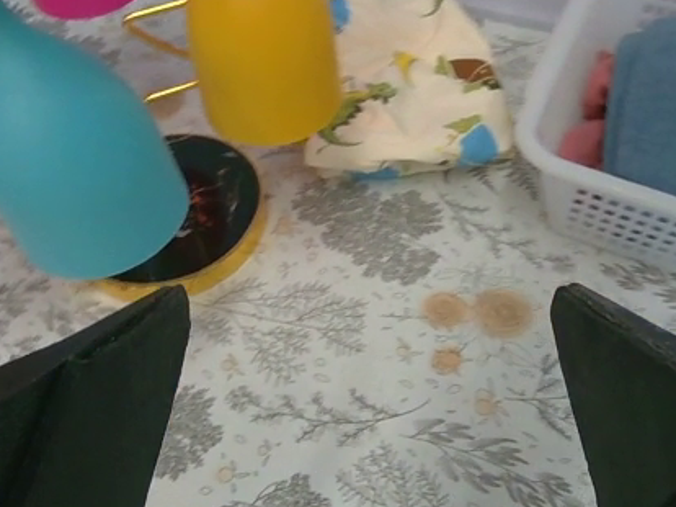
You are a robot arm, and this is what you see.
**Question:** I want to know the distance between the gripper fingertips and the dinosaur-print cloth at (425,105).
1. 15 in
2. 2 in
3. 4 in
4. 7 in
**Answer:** 1

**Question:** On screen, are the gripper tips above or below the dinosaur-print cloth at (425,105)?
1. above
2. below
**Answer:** 2

